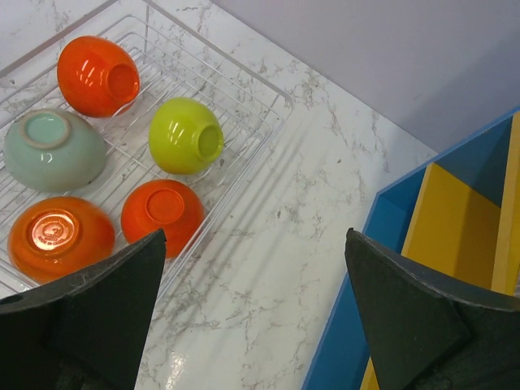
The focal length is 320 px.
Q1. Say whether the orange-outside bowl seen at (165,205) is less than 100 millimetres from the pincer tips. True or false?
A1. false

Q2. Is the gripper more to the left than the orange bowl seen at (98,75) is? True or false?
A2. false

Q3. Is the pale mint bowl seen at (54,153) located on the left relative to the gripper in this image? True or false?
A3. true

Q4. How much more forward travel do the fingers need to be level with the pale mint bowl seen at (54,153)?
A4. 20.7 centimetres

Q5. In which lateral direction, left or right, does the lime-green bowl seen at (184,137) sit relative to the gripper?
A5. left

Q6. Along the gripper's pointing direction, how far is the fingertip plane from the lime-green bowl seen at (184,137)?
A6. 23.9 centimetres

